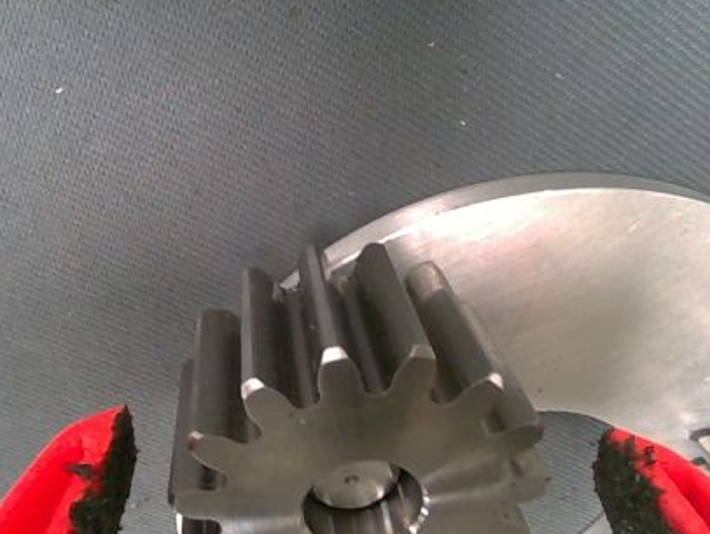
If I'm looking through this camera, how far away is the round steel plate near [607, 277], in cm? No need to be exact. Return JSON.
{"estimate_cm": 12}
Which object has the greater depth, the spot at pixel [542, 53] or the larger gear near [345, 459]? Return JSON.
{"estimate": "spot at pixel [542, 53]"}
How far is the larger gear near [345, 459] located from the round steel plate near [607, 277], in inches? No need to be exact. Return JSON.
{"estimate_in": 2}
